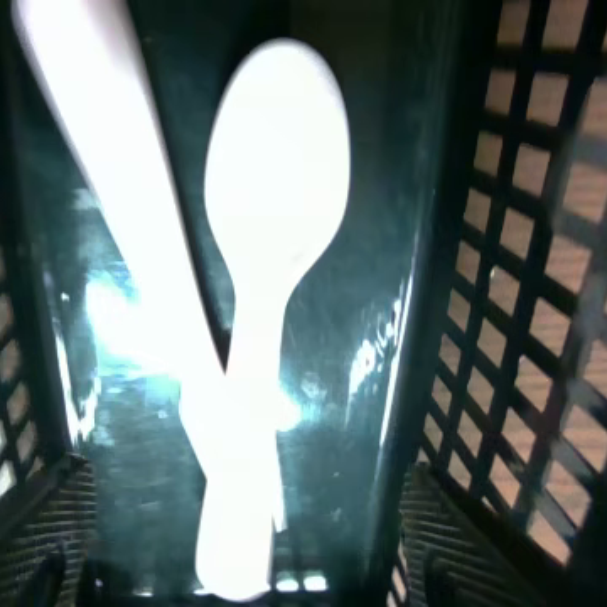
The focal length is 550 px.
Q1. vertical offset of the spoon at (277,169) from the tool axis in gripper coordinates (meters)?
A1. Move 0.048 m up.

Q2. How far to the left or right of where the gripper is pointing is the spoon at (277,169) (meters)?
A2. It's 0.007 m to the right.

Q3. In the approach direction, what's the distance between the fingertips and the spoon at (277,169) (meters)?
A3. Approximately 0.046 m.

